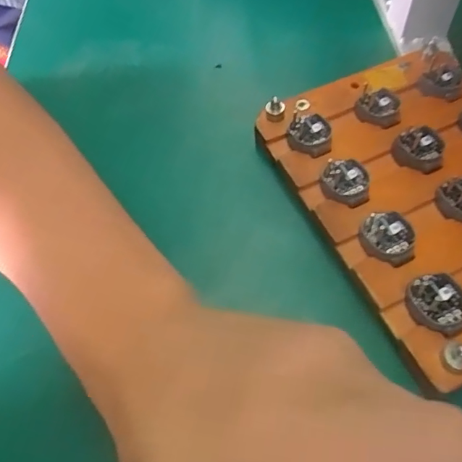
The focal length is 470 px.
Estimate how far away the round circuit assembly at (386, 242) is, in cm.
24.2
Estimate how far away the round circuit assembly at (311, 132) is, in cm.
28.6
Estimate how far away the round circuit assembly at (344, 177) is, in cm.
26.4
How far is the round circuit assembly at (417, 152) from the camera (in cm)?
27.4
